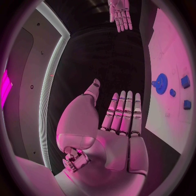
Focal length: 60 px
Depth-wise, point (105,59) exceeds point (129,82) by 11.8 centimetres.
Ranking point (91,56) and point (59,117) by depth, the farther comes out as point (59,117).
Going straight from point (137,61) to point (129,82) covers 26.2 centimetres.
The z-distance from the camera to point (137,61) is 51.3 centimetres.
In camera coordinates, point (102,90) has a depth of 62.5 centimetres.
